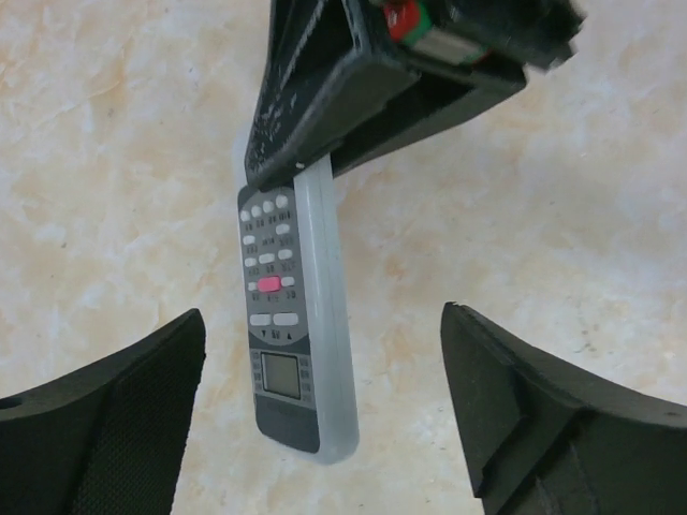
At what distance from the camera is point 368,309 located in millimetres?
290

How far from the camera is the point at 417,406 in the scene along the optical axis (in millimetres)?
279

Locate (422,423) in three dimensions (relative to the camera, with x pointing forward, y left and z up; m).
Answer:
(0.277, -0.047, -0.099)

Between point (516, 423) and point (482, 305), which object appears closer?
point (516, 423)

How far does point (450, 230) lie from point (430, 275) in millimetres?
31

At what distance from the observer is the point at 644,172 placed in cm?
28.6

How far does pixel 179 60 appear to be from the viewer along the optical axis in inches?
13.01

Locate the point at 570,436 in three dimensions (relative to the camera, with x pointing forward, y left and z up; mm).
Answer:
(75, -36, -29)

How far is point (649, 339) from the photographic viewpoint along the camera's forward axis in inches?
10.70

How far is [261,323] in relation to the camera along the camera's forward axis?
17.9cm

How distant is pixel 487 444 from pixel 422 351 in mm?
176

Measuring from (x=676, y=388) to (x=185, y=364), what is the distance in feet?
0.906

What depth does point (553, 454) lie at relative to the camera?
8.0 centimetres

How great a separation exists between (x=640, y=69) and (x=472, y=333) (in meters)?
0.272

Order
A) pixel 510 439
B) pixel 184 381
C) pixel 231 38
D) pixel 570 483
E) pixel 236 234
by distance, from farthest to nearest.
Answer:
pixel 231 38, pixel 236 234, pixel 184 381, pixel 510 439, pixel 570 483

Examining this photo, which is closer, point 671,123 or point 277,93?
point 277,93

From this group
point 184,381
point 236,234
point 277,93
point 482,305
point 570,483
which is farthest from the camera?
point 236,234

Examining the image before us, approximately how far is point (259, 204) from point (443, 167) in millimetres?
158

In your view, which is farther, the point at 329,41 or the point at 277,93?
the point at 277,93

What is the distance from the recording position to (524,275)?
28.4 centimetres

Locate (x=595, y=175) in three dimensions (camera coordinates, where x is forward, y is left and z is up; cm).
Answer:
(28.9, -15.5, 5.1)

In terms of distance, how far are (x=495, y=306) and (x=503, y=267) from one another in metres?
0.024

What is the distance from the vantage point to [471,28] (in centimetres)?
10.4
